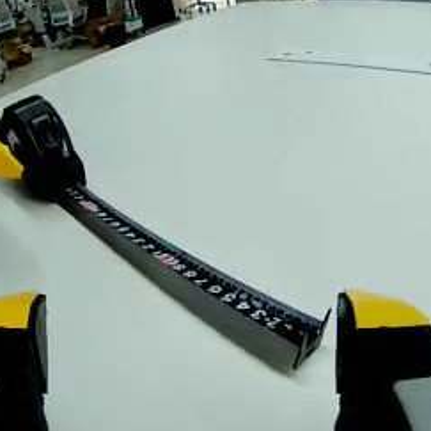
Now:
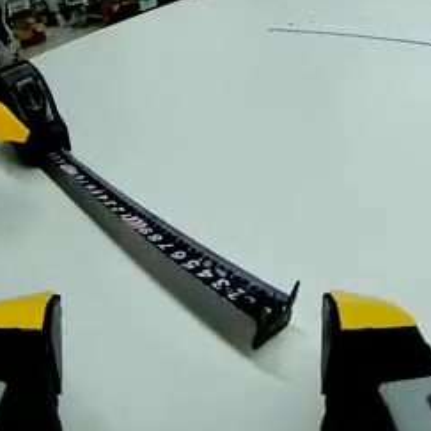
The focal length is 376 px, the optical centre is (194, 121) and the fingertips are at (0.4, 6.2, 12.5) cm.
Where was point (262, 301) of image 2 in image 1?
[297, 327]
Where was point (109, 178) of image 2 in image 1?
[130, 215]
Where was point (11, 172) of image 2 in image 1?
[25, 207]
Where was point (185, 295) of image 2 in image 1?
[226, 328]
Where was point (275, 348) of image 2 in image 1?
[310, 367]
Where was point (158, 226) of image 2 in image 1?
[191, 262]
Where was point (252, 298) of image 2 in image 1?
[289, 326]
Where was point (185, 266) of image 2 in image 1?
[223, 300]
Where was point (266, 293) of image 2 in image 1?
[301, 320]
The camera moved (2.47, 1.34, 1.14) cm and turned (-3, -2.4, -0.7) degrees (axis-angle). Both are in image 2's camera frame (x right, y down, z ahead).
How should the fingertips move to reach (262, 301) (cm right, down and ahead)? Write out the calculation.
In image 1: (297, 327)
Lens distortion: too large to triangulate
Depth ≈ 13.6 cm
Right of the camera ≈ 2.7 cm
Down from the camera ≈ 7.2 cm
Offset = (right, down, depth) - fingertips = (2.7, 7.2, 13.6) - (0.4, 6.2, 12.5) = (2.3, 1.0, 1.1) cm
Between the fingers? maybe
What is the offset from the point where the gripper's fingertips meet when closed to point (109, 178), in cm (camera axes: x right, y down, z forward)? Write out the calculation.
In image 1: (130, 215)
Lens distortion: small
Without the rotation = (130, 215) rotated by (3, 2.4, 0.7) degrees = (146, 193)
Shift in x = 146 - 109 = 37 px
Pixels from centre = 146 - 194 = -48 px
Depth = (focal length × move right - pixels from centre × move ahead) / shift = (376 × 2.47 - (-48) × 1.14) / 37 = (928.72 - (-54.72)) / 37 = 983.44 / 37 = 26.6 cm
Right of the camera ≈ -6.2 cm
Down from the camera ≈ 4.1 cm
Offset = (right, down, depth) - fingertips = (-6.2, 4.1, 26.6) - (0.4, 6.2, 12.5) = (-6.6, -2.1, 14.1) cm
Between the fingers? no
